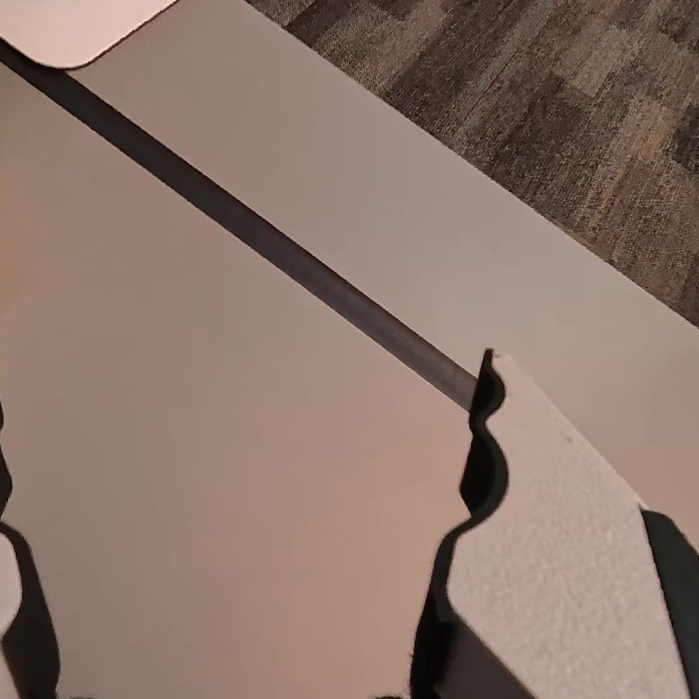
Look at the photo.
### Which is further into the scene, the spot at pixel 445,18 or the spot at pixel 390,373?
The spot at pixel 445,18.

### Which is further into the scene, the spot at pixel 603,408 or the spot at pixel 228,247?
The spot at pixel 603,408.

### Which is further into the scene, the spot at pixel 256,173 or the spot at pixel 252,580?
The spot at pixel 256,173.

